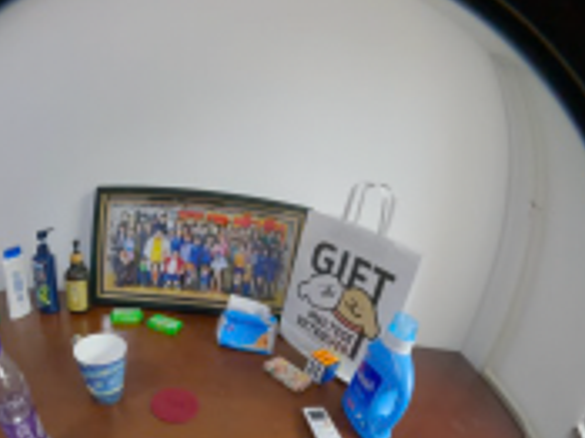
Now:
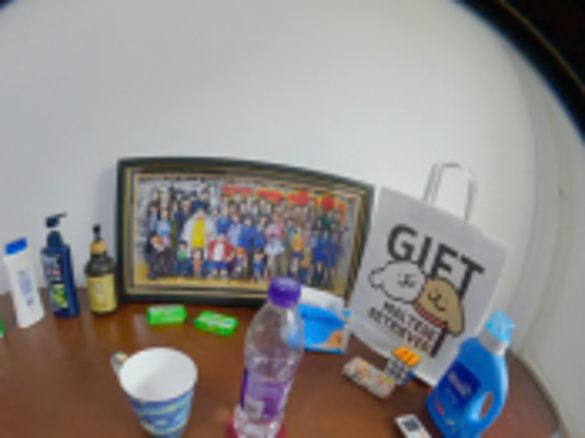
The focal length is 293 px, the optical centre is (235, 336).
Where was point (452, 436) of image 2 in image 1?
[362, 429]
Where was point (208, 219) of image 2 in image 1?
[165, 238]
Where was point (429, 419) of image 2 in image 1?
[341, 413]
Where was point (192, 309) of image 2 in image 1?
[147, 312]
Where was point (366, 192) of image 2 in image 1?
[303, 214]
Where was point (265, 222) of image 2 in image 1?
[212, 242]
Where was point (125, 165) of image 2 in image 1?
[101, 191]
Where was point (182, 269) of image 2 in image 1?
[143, 279]
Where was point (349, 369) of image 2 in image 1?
[268, 365]
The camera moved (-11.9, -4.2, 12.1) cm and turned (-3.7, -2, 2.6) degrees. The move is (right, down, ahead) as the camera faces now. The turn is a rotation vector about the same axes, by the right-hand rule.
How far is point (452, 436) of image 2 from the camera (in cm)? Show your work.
In image 1: (362, 429)
Lens distortion: too large to triangulate
Depth ≈ 38.2 cm
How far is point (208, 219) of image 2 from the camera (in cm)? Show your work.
In image 1: (165, 238)
Lens distortion: too large to triangulate
Depth ≈ 62.1 cm
